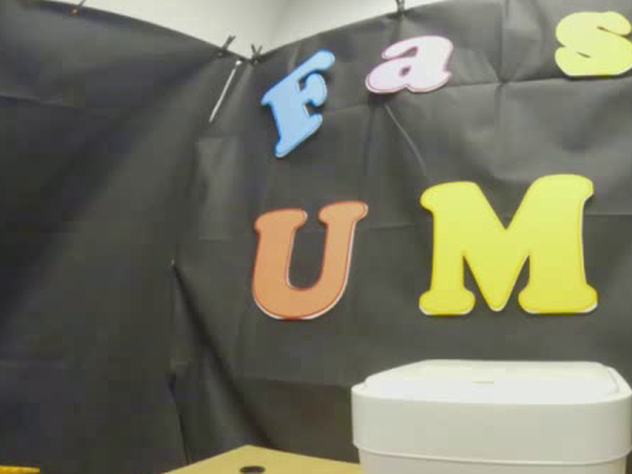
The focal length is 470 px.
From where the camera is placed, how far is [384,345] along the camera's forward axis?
92.5 cm

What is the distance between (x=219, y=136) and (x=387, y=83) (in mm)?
568

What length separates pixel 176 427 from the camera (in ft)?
3.85

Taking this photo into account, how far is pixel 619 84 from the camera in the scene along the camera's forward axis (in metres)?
0.79

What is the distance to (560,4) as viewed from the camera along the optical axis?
3.105 ft

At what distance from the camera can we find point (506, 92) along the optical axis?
946mm

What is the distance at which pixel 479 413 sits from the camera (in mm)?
248

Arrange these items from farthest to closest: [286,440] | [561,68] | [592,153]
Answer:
1. [286,440]
2. [561,68]
3. [592,153]

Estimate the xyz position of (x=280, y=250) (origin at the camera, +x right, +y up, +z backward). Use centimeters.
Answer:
(-9.0, -3.4, -114.8)

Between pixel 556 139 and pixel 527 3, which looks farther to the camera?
pixel 527 3

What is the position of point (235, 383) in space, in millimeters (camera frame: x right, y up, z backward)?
(-234, -402, -1122)

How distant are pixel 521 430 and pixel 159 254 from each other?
1.23 meters

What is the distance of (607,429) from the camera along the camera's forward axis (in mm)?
208

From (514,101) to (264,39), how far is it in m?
1.14

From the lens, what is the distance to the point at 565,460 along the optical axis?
0.700 feet

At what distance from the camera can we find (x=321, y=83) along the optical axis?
4.202 ft

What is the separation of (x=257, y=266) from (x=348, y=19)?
95.5 cm

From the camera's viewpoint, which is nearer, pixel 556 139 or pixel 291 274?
pixel 556 139

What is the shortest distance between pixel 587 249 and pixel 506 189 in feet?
0.73

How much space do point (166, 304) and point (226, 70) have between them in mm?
934

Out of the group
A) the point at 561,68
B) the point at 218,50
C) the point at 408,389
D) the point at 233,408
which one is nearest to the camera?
the point at 408,389

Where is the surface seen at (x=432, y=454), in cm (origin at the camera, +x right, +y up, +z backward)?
(6.9, -16.3, -26.1)

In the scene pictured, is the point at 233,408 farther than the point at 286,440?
Yes
